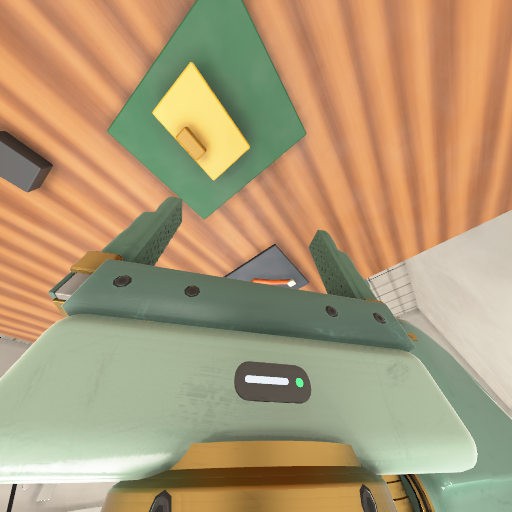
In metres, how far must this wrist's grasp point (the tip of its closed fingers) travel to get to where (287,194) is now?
0.177

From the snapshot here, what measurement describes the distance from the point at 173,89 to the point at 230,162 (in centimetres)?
8.4

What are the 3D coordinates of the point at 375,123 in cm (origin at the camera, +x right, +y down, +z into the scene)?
(16.4, -18.2, 24.7)

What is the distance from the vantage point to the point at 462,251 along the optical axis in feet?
2.802

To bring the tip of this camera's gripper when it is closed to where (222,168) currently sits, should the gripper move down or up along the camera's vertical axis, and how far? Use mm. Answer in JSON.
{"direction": "up", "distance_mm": 86}

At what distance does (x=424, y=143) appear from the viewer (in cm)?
26.8

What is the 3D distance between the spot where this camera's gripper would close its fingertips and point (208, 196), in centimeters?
16.6

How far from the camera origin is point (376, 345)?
0.062 meters

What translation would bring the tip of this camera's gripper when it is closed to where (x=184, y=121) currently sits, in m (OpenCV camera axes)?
(-0.074, -0.121, 0.046)

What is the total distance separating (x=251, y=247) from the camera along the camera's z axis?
0.363m

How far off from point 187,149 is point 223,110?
5.6cm

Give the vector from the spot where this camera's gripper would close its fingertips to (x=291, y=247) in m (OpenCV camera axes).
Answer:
(0.077, 0.008, 0.221)

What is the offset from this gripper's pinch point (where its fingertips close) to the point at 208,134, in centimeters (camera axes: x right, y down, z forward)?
(-5.1, -11.3, 5.5)

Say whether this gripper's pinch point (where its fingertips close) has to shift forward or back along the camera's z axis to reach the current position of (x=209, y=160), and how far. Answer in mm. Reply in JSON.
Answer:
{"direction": "forward", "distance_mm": 72}

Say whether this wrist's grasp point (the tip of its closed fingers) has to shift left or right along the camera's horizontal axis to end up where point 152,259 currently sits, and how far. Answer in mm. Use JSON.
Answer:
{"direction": "left", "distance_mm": 54}

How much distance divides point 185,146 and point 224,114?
0.055 m

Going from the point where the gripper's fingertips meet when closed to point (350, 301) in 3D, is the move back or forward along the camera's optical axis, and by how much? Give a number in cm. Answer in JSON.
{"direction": "back", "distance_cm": 7.7}

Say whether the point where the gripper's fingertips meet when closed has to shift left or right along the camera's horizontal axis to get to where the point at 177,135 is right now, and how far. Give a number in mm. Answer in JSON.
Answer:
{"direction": "left", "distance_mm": 80}

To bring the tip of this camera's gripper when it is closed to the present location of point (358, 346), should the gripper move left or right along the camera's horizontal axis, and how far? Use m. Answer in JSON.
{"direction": "right", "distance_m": 0.037}

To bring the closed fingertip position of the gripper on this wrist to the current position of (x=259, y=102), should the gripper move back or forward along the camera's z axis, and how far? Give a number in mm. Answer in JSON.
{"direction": "forward", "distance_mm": 67}
